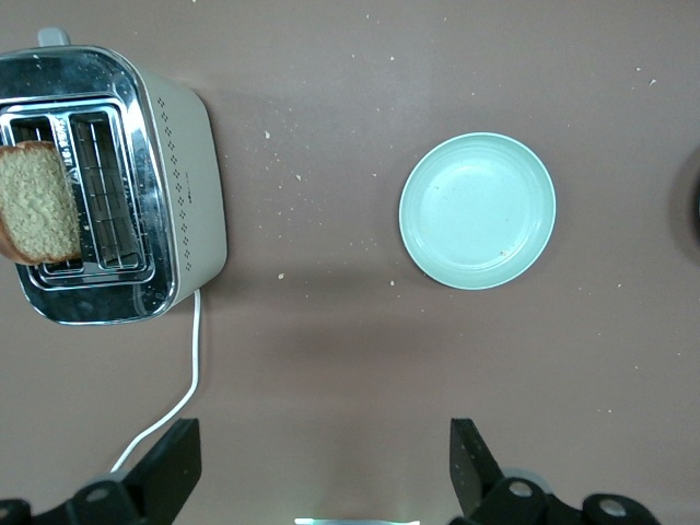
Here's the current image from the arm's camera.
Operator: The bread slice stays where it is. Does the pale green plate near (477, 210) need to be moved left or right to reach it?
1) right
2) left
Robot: 2)
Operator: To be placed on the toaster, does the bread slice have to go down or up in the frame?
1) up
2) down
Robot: 1)
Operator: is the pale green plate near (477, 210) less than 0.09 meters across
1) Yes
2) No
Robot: 2)
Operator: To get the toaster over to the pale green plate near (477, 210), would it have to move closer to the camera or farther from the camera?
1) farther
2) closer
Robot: 1)
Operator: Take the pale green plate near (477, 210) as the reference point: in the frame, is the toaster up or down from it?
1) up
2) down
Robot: 1)
